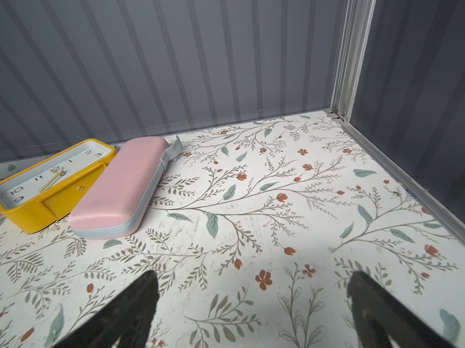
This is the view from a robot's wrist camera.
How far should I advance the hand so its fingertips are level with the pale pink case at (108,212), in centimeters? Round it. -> 12
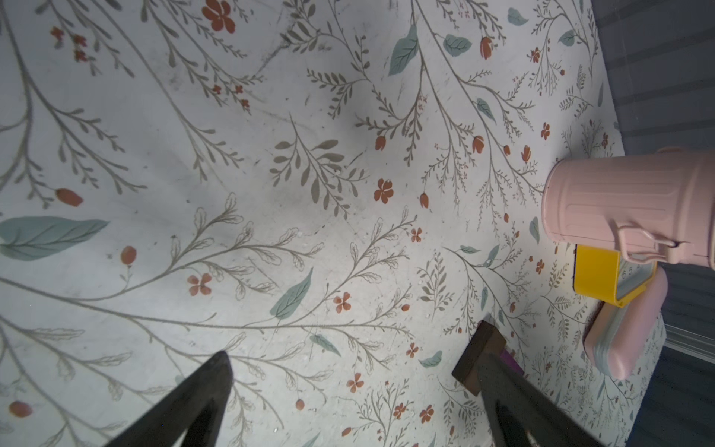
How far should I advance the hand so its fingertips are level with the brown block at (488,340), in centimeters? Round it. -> 10
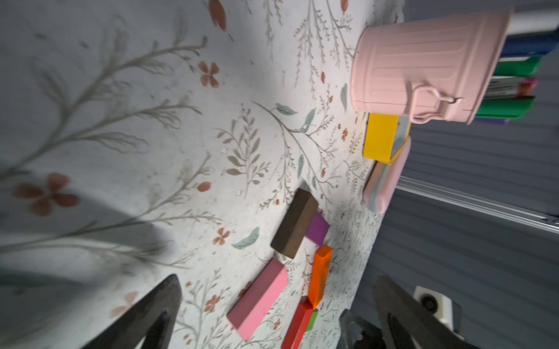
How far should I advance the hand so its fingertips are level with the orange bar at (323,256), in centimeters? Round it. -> 13
